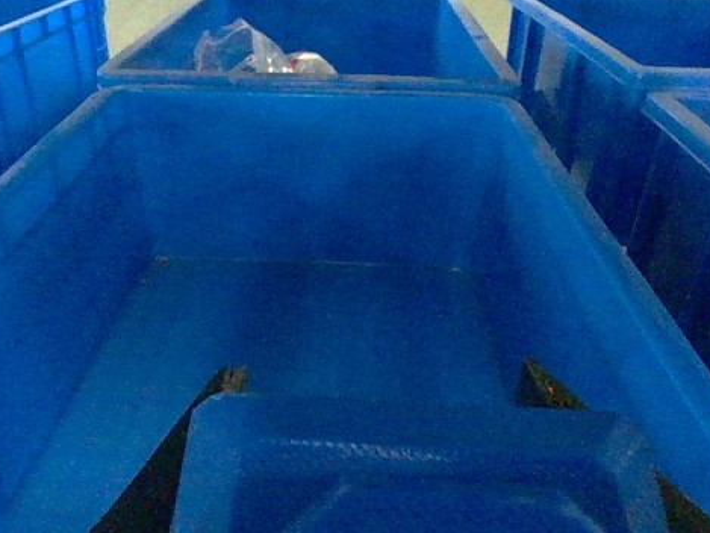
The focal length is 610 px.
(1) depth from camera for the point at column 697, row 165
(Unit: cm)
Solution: Roughly 41.7 cm.
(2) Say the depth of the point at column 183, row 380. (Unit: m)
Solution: Roughly 0.425 m.
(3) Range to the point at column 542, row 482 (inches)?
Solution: I'd say 2.5 in.
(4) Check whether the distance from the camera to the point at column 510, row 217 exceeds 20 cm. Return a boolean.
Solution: True
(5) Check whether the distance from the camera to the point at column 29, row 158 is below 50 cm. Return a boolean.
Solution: True
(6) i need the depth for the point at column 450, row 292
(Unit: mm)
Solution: I'd estimate 512 mm.
